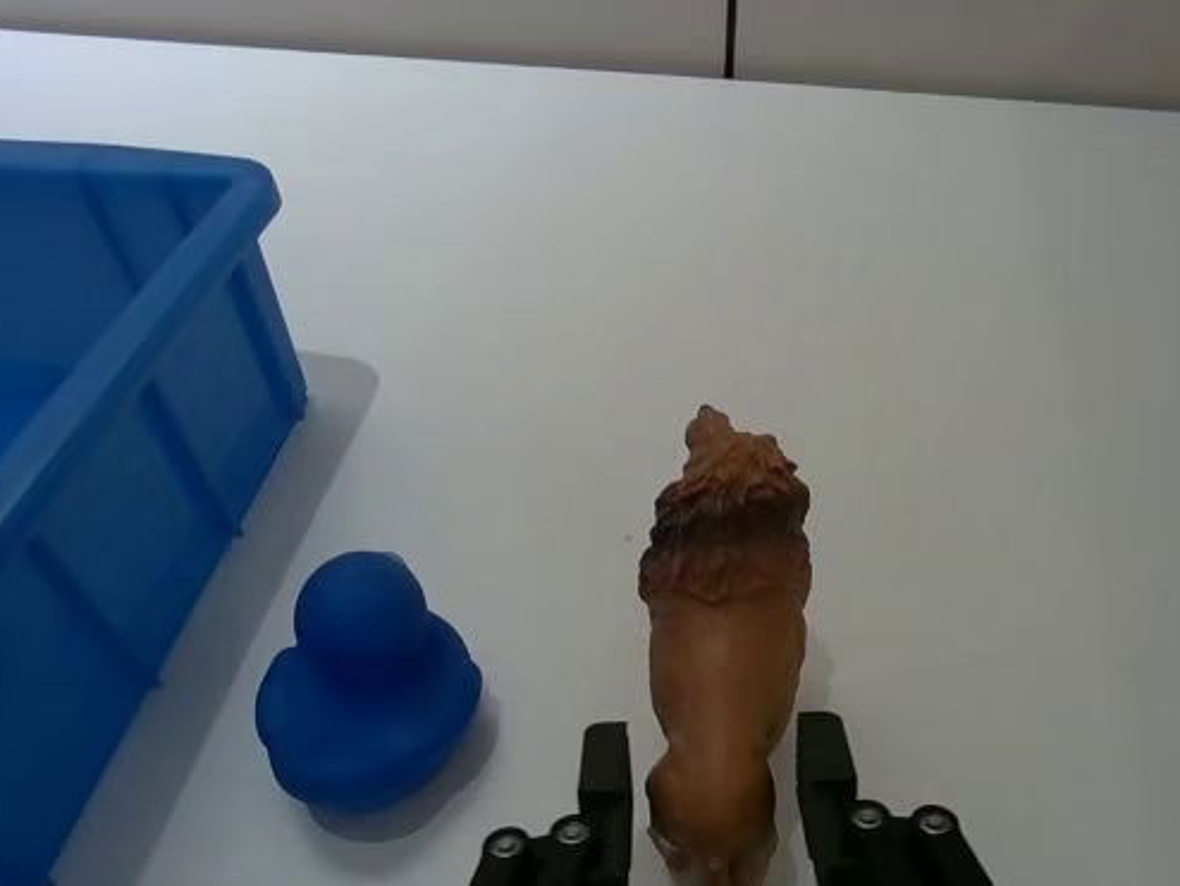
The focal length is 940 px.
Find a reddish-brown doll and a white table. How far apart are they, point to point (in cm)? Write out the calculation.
Reddish-brown doll: at (727, 586), depth: about 17.1 cm
White table: at (1121, 419), depth: about 28.6 cm
Offset across the image: about 13.2 cm
Depth offset = 28.6 - 17.1 = 11.5 cm
Distance = sqrt(offset across the image^2 + depth offset^2) = sqrt(13.2^2 + 11.5^2) = 17.5 cm
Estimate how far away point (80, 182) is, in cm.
24.5
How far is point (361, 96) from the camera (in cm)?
42.6
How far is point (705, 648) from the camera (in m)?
0.168
